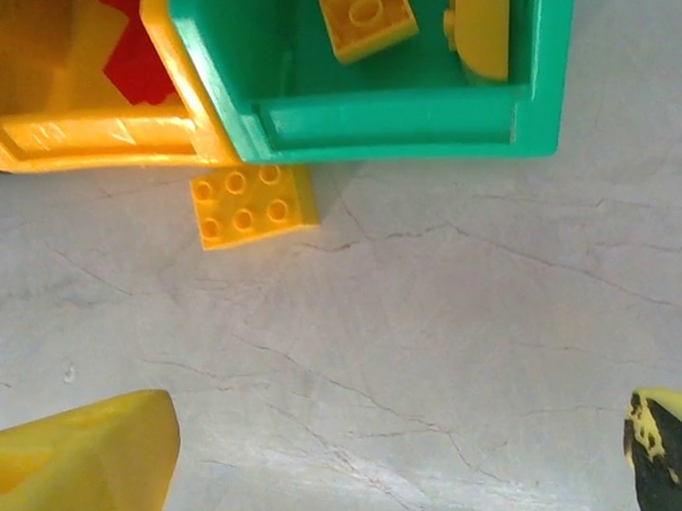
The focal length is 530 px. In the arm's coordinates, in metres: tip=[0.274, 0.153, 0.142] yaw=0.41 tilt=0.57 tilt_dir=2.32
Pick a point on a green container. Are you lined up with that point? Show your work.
Green container: pixel (384, 128)
Spot straight below the gripper: (464, 324)
Gap right in the image ≈ -0.022 m
Gap up in the image ≈ 0.074 m
Image right, in the arm's axes = (cos(yaw), sin(yaw)) = (cos(0.41), sin(0.41)) = (0.917, 0.399)
Image up, in the arm's axes = (-sin(yaw), cos(yaw)) = (-0.399, 0.917)
Move = gap right * image right + gap up * image up = -0.022 * (0.917, 0.399) + 0.074 * (-0.399, 0.917) = (-0.050, 0.059) m
Target = tip + move = (0.274, 0.153) + (-0.050, 0.059) = (0.224, 0.212) m
Length of the move = sqrt((-0.050)^2 + 0.059^2) = 0.077 m
Lined up (within 0.02 m)? 0.077 >= 0.02, so no
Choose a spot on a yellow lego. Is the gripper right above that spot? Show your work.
Yellow lego: pixel (252, 206)
Spot straight below the gripper: (464, 324)
Gap right in the image ≈ -0.084 m
Gap up in the image ≈ 0.050 m
Image right, in the arm's axes = (cos(yaw), sin(yaw)) = (cos(0.41), sin(0.41)) = (0.917, 0.399)
Image up, in the arm's axes = (-sin(yaw), cos(yaw)) = (-0.399, 0.917)
Move = gap right * image right + gap up * image up = -0.084 * (0.917, 0.399) + 0.050 * (-0.399, 0.917) = (-0.097, 0.012) m
Target = tip + move = (0.274, 0.153) + (-0.097, 0.012) = (0.177, 0.165) m
Length of the move = sqrt((-0.097)^2 + 0.012^2) = 0.098 m
Lined up (within 0.02 m)? 0.098 >= 0.02, so no
